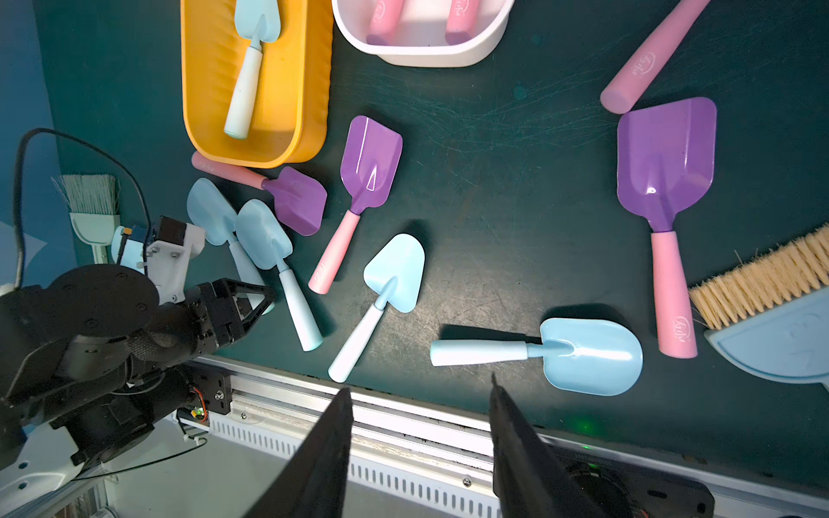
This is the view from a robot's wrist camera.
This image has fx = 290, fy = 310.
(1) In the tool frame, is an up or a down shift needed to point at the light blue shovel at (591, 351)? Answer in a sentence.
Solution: In the gripper's frame, pointing straight at the light blue shovel at (591, 351) requires the gripper to move down.
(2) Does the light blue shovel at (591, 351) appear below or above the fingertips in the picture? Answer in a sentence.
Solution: In the picture, the light blue shovel at (591, 351) is above the fingertips.
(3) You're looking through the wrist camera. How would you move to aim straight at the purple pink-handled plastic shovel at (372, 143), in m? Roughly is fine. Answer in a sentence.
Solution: For the TCP to aim directly at the purple pink-handled plastic shovel at (372, 143), the required in-plane correction is 0.05 m left and 0.04 m up.
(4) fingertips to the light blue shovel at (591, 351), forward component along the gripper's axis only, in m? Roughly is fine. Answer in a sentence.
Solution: Depth-wise, along the approach, the light blue shovel at (591, 351) lies in front of the fingers by 0.15 m.
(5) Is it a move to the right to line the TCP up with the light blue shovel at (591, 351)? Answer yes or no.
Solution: Yes
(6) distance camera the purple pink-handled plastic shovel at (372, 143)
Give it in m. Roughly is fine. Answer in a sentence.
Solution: The purple pink-handled plastic shovel at (372, 143) sits 0.32 m from the camera.
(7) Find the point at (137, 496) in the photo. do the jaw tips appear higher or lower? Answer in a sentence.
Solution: The jaw tips are higher in the photo.
